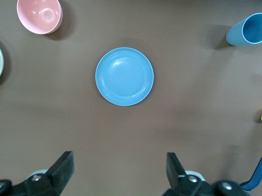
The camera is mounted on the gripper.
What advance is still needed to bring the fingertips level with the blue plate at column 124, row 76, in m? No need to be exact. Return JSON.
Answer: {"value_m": 0.41}
